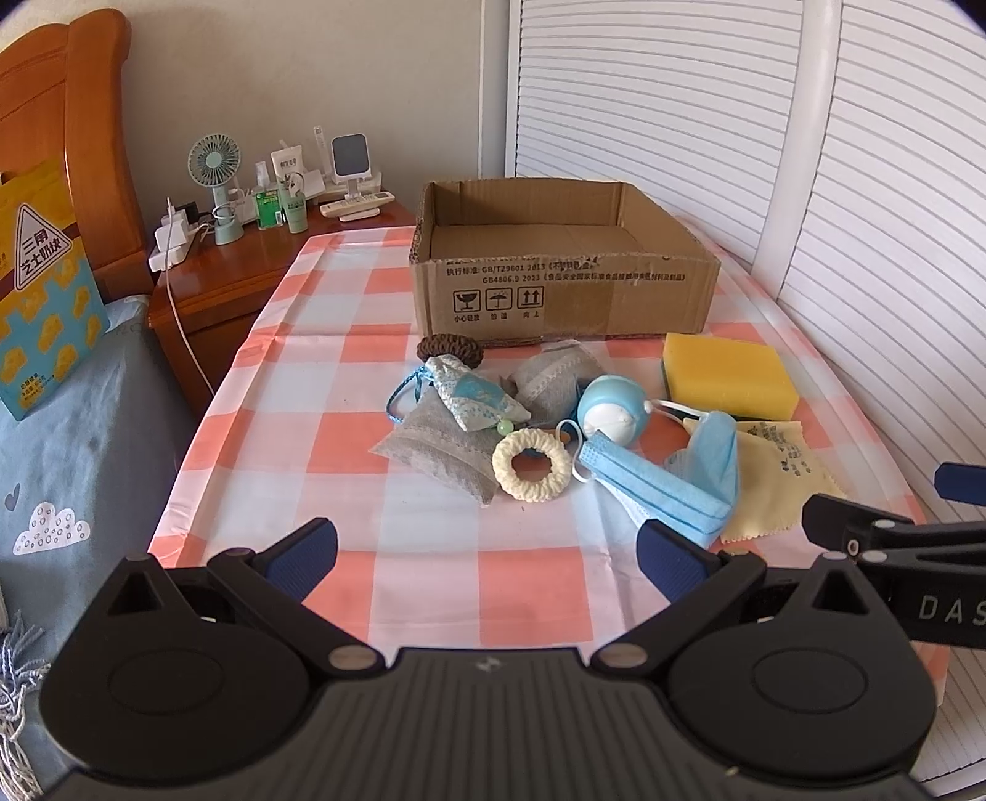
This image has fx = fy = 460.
If the yellow sponge gets towed away from the middle of the image, which side goes last, right or left?
[a] right [b] left
Answer: b
After a horizontal flip of the image, would the blue-and-white round plush sit on the left side of the brown scrunchie at 460,345?
[a] yes [b] no
Answer: a
Suppose the yellow sponge stays put and the brown scrunchie at 460,345 is blown toward it. Would the brown scrunchie at 460,345 drift to the right in the photo?
[a] no [b] yes
Answer: b
